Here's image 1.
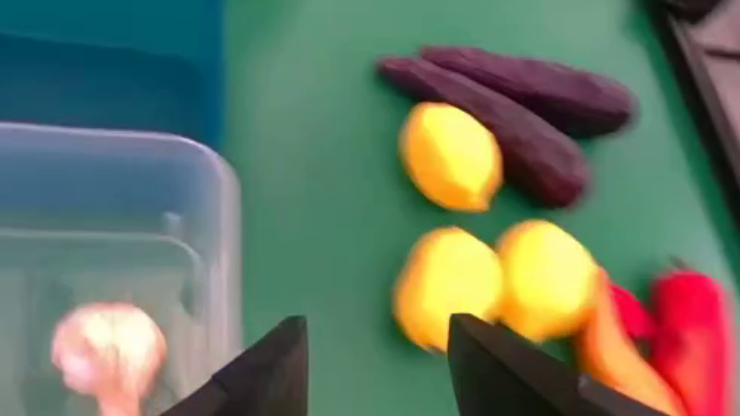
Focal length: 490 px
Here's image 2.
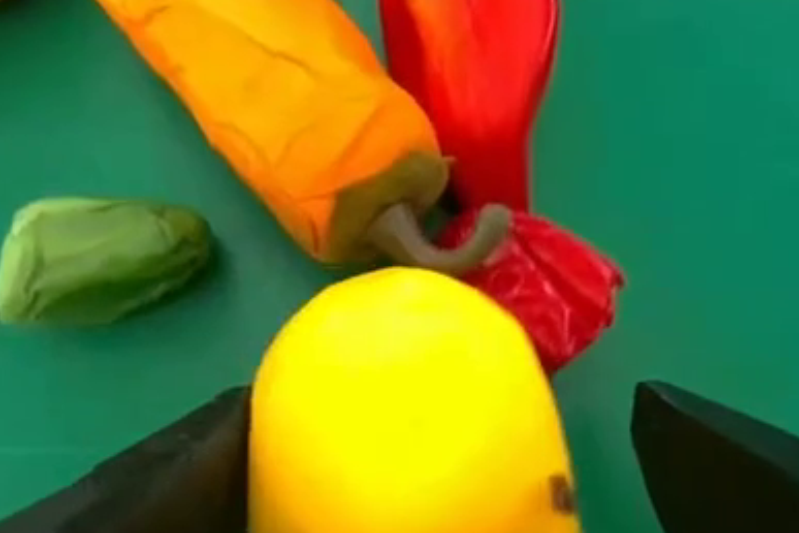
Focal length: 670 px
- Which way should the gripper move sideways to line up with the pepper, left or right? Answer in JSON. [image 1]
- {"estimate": "right"}
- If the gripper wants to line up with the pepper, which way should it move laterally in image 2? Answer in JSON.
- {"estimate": "left"}
